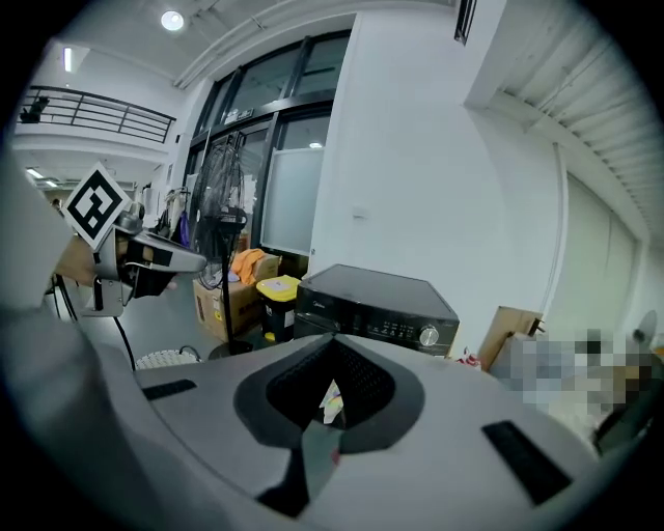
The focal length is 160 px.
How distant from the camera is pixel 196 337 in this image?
1.05m

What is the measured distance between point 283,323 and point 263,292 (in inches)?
11.42

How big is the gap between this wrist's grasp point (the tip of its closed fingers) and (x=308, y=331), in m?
0.53

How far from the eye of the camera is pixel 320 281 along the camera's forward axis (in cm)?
64.8

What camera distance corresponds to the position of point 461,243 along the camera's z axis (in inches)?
38.12

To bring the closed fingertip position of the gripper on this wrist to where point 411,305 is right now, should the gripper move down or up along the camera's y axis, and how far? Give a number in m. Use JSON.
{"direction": "down", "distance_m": 0.109}

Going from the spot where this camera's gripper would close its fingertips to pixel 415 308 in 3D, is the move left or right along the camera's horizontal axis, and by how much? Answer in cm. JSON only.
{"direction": "right", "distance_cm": 27.9}

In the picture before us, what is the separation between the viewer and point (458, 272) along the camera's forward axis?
1001 millimetres

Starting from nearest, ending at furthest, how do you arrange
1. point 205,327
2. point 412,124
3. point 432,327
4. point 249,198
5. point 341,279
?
point 432,327, point 341,279, point 412,124, point 205,327, point 249,198

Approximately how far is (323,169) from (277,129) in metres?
1.21

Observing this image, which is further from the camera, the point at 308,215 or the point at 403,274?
the point at 308,215

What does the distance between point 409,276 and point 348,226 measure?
61.3cm

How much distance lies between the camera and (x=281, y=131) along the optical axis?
168.6 centimetres

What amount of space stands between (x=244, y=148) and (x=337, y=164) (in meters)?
1.78

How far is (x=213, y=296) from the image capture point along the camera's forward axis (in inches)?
40.94

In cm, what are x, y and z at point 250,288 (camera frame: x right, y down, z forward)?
(-76.4, 26.5, 130.7)

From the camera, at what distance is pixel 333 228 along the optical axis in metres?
1.27

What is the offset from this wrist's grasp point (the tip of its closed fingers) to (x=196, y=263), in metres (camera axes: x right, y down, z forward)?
(-0.174, -0.047, 0.060)

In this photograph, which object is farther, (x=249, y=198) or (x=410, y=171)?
(x=249, y=198)

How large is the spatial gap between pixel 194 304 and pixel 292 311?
4.634 ft

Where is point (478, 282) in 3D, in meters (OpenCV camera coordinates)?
(1.107, 0.178, 0.953)

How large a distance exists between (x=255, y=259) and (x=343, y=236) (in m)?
0.87

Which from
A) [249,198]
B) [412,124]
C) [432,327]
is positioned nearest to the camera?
[432,327]

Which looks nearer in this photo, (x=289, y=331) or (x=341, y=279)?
(x=341, y=279)

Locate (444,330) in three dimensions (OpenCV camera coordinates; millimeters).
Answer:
(350, 226, 417)

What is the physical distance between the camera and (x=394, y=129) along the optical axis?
38.90 inches

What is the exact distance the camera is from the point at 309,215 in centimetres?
167.6
